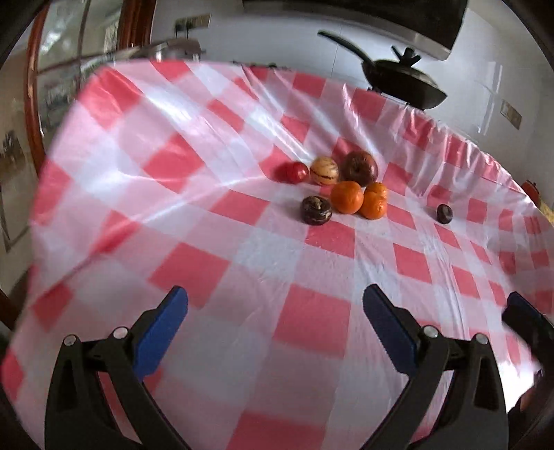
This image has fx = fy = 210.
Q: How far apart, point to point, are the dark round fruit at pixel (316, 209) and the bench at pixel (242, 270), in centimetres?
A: 11.2 centimetres.
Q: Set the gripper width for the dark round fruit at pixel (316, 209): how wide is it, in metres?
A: 0.038 metres.
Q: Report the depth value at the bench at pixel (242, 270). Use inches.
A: 7.2 inches.
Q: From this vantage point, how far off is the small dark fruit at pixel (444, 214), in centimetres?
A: 31.8 centimetres.
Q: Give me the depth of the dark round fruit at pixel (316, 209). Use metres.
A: 0.242 metres.
